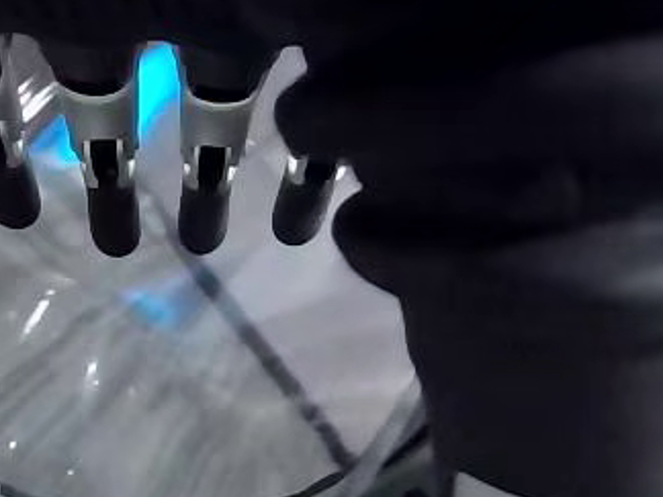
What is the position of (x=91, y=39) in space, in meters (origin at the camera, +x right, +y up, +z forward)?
(-0.031, 0.027, 0.079)

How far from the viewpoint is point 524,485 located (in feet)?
0.240

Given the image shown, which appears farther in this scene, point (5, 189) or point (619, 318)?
point (5, 189)

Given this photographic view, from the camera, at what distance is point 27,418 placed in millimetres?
299

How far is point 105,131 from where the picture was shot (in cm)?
13.5

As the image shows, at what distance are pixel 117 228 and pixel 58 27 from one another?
9.3 cm

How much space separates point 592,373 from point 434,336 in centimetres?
1.5

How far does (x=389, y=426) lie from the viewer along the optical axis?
30.5 centimetres

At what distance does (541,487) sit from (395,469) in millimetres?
247

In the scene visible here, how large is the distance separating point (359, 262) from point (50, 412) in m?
0.290

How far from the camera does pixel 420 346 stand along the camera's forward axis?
0.072 m

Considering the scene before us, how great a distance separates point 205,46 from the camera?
0.081m

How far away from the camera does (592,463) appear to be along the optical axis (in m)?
0.068

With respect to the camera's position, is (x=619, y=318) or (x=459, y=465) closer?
(x=619, y=318)

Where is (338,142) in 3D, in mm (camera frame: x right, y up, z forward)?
(0, 10, 65)

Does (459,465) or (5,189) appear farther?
(5,189)

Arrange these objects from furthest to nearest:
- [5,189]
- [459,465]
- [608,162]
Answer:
[5,189], [459,465], [608,162]

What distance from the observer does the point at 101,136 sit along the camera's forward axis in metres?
0.137

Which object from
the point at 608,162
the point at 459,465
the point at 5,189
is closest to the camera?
the point at 608,162

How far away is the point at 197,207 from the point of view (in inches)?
6.39

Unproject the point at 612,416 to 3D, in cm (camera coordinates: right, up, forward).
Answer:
(2.8, -1.7, 6.5)

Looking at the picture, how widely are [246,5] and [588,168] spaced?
0.036m
